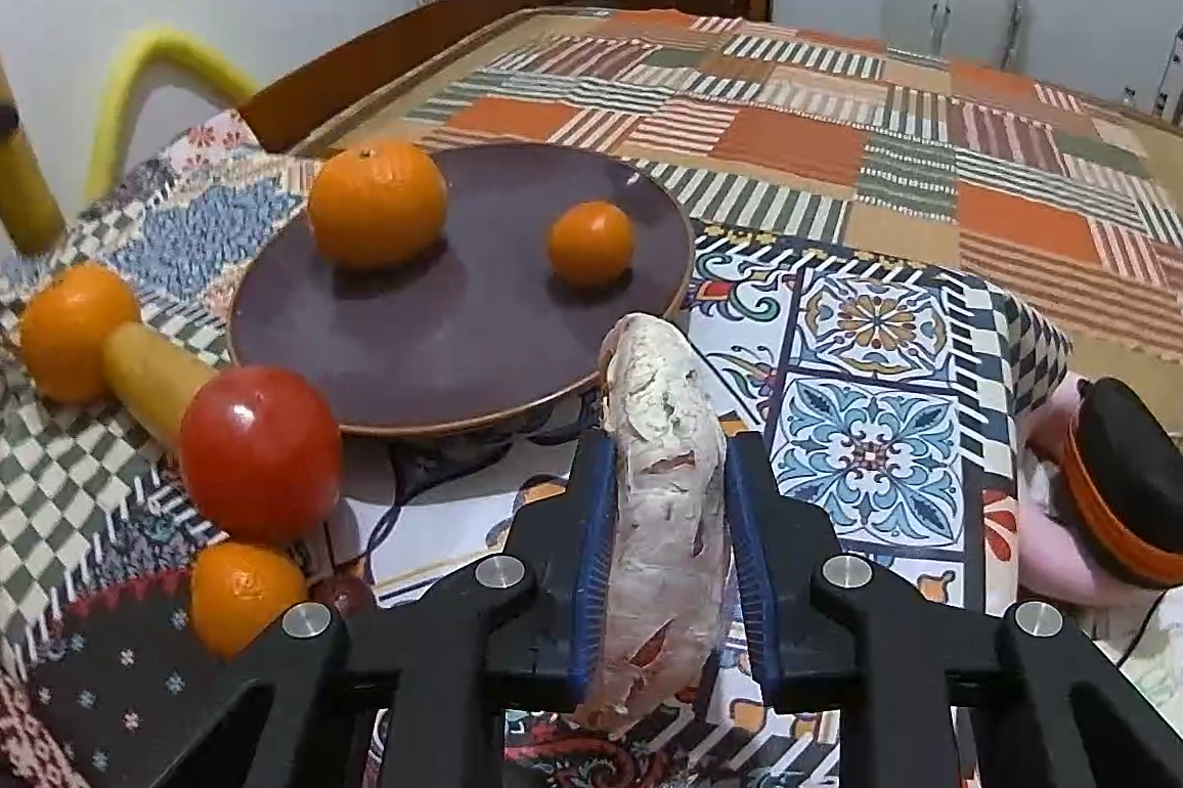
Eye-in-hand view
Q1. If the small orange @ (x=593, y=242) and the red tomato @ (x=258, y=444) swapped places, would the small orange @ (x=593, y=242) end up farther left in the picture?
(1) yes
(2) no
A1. 1

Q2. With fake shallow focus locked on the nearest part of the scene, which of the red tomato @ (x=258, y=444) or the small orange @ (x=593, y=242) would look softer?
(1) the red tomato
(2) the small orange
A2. 2

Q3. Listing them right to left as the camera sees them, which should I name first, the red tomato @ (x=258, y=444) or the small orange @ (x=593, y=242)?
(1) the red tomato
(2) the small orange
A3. 2

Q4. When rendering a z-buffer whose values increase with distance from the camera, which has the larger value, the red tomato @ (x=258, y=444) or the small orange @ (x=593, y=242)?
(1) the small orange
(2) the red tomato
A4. 1

